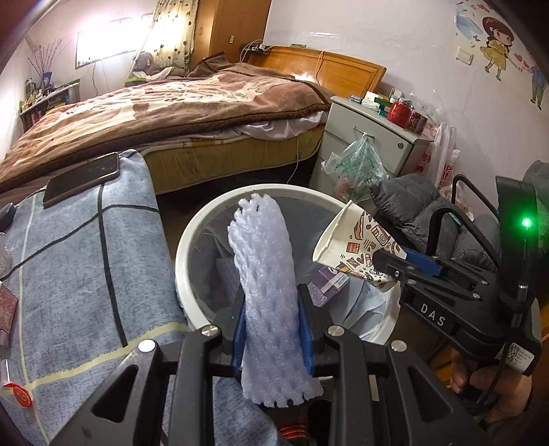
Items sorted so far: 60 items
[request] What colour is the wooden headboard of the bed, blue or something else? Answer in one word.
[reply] Brown
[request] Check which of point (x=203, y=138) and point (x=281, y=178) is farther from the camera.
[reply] point (x=281, y=178)
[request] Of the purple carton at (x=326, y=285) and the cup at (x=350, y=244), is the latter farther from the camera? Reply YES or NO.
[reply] NO
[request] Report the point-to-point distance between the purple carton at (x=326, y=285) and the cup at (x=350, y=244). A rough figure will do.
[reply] 8 cm
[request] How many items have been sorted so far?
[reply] So far, 60 items have been sorted.
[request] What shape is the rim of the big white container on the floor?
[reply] The rim is round.
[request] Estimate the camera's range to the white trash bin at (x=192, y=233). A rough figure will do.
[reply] 20 cm
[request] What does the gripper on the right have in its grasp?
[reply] a pale item with dark printing
